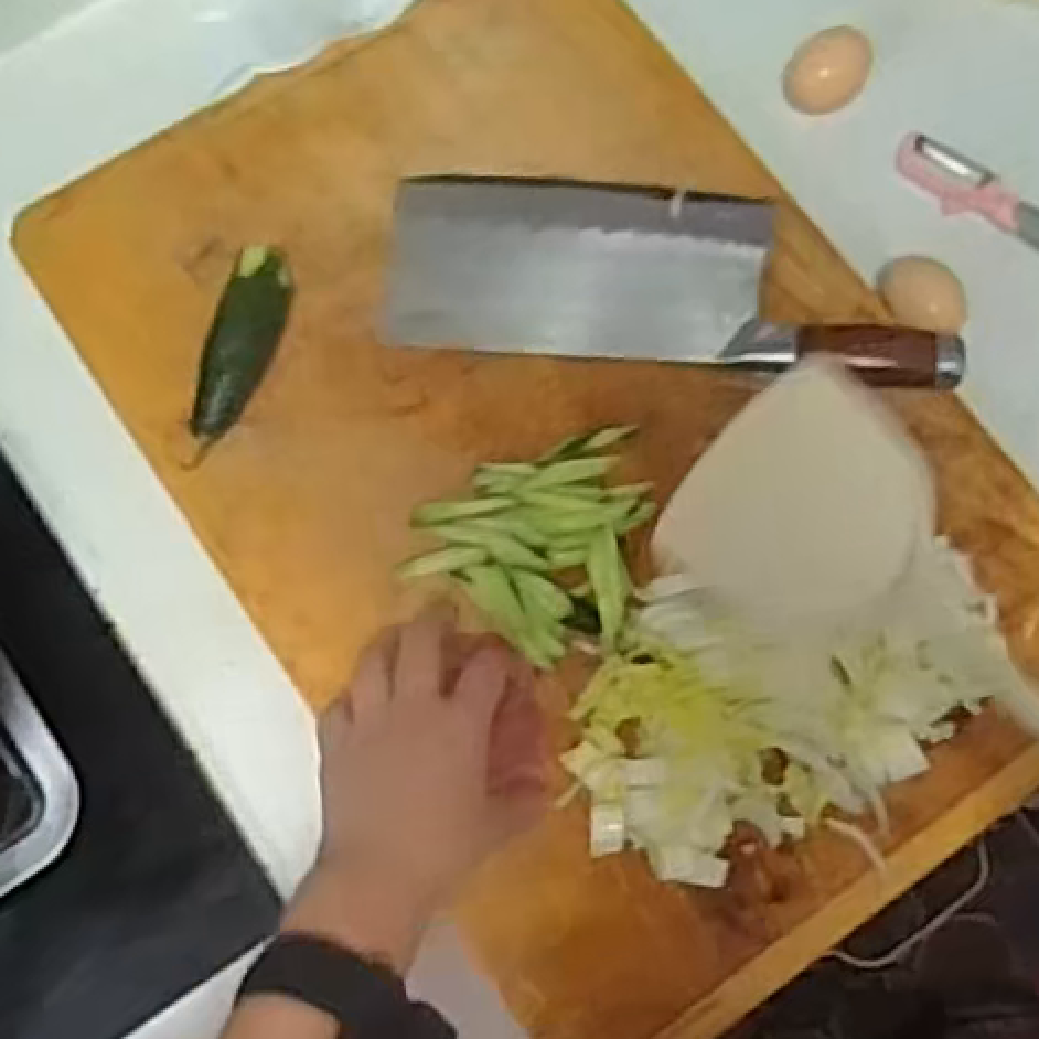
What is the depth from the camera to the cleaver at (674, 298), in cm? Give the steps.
Edge pixels: (382, 298), (965, 346)
True size across the line of sight ≈ 31.3 cm
Size in the image = √((965 - 382)² + (346 - 298)²) = 585 px
Focal length ≈ 1270 px
Depth = focal length · true size / size in the image = 1270 · 31.3 / 585 = 68.0 cm
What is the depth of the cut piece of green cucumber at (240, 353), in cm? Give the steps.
Edge pixels: (269, 247), (195, 461)
True size across the line of sight ≈ 11.7 cm
Size in the image = √((269 - 195)² + (461 - 247)²) = 226 px
Depth = focal length · true size / size in the image = 1270 · 11.7 / 226 = 65.7 cm
